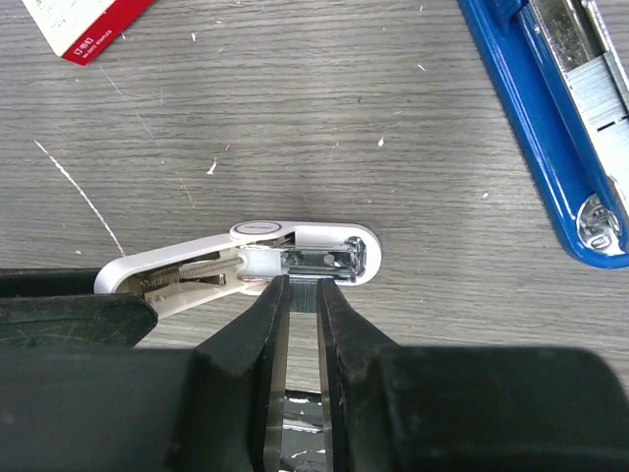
does the tool need to go right to center on the red-and-white cardboard box at x=80, y=29 -> no
Determine if the blue stapler at x=548, y=54 is positioned left of the end effector. -> no
Along the line the hand is pointing, how far ahead of the fingertips does the blue stapler at x=548, y=54 lie? [cm] -> 4.2 cm
Range to the red-and-white cardboard box at x=80, y=29? [cm] -> 16.1 cm
